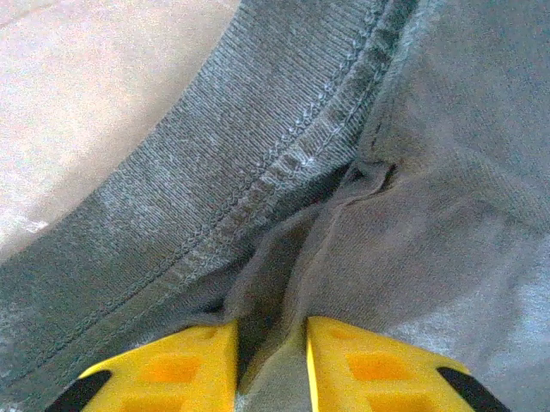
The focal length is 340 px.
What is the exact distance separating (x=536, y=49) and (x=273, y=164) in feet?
0.23

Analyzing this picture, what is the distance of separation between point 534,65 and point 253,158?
0.07m

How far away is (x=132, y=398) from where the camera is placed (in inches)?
2.26

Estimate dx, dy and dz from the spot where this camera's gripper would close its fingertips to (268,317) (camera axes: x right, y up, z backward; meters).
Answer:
(-0.001, 0.007, 0.008)

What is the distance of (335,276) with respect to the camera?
0.08 m

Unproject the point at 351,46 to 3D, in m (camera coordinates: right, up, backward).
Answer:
(0.017, 0.034, -0.070)

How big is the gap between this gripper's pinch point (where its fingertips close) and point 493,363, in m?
0.07

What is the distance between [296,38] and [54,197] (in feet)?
0.21

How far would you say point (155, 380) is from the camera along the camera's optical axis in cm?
6.8

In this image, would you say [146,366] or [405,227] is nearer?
[146,366]

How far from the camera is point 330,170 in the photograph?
3.04 inches

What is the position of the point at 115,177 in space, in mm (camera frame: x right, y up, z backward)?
(-34, 7, -74)

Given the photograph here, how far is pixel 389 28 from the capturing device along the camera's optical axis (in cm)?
7.1

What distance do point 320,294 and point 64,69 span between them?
2.95 inches

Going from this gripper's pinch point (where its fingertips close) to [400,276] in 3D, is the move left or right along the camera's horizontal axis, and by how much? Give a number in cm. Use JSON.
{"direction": "right", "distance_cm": 3.4}

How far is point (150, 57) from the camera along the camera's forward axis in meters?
0.07

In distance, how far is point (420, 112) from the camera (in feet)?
0.25

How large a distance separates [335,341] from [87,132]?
0.07 m

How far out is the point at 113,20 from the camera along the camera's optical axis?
0.210ft

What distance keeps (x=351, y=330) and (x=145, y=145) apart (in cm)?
6.3

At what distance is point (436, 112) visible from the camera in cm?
7.8

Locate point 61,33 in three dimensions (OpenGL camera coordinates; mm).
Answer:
(-40, 33, -63)

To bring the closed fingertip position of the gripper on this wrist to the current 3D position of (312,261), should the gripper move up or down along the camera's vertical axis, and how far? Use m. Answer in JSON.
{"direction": "up", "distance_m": 0.023}
